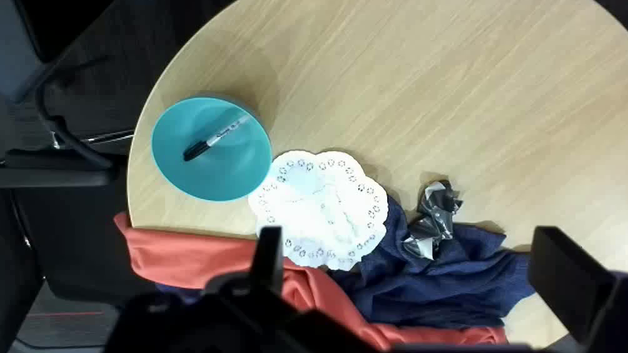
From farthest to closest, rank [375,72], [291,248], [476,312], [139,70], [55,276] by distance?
[139,70], [55,276], [476,312], [291,248], [375,72]

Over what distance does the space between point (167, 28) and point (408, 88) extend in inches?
36.94

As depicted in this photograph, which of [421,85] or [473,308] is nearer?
[421,85]

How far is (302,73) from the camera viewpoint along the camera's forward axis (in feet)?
2.155

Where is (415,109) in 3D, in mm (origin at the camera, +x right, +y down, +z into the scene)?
(150, -100, 683)

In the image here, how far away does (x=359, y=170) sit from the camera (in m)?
0.740

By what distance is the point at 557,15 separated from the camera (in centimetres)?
61.3

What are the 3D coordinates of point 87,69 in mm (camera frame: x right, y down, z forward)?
(-689, -325, 1419)

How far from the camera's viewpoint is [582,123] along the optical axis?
69.7cm

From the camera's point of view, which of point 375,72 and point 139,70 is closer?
point 375,72

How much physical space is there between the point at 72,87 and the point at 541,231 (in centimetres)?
156.4

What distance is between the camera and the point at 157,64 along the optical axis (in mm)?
1416

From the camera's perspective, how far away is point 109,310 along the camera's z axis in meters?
1.990

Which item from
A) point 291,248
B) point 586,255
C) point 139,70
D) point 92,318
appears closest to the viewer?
point 586,255

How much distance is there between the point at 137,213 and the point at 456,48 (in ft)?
1.897

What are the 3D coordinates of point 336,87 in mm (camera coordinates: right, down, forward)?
(33, -128, 667)

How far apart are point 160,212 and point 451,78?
522 mm

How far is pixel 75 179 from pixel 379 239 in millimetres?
617

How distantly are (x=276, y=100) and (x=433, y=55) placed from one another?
0.761ft

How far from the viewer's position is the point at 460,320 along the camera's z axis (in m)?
0.874

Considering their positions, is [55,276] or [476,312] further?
[55,276]

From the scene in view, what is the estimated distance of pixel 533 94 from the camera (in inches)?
26.49

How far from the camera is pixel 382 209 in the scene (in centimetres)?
76.1
